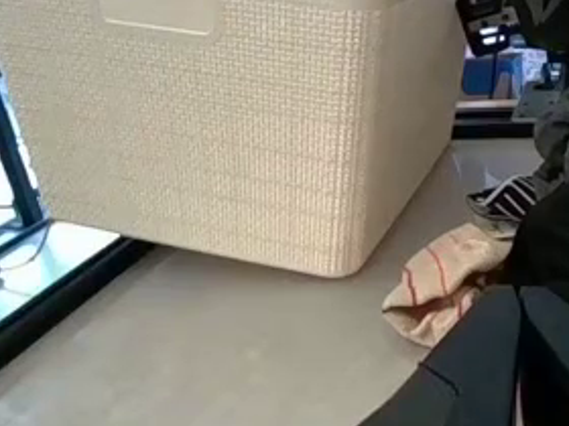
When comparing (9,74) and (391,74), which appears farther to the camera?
(9,74)

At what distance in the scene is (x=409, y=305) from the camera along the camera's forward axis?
384mm

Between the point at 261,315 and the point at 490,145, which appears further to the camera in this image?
the point at 490,145

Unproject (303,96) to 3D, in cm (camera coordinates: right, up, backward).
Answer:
(1.3, 7.3, -42.0)

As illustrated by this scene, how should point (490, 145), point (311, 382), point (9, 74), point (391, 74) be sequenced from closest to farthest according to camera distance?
point (311, 382), point (391, 74), point (9, 74), point (490, 145)

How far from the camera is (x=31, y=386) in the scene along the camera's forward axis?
16.77 inches

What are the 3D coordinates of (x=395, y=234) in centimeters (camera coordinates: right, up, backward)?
(8.8, -1.7, -51.9)

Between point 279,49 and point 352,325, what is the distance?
0.176 m

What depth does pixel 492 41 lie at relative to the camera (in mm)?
562

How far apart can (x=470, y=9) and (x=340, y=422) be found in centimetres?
38.2

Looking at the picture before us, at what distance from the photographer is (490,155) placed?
637 mm

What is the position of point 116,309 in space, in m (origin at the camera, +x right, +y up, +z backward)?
(-0.111, -0.066, -0.490)

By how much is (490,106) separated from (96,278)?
18.40 inches

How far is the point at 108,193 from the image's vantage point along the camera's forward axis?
0.526 m

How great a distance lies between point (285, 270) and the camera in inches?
19.45

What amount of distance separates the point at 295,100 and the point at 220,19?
0.216 ft

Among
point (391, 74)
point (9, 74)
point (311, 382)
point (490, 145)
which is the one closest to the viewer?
point (311, 382)

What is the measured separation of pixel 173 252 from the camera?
55.8 centimetres

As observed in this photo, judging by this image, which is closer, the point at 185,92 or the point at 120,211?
the point at 185,92

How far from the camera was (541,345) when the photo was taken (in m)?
0.078

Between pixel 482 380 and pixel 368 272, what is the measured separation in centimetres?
40.3

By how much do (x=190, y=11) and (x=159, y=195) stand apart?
14.3 centimetres

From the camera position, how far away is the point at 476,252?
40.4cm
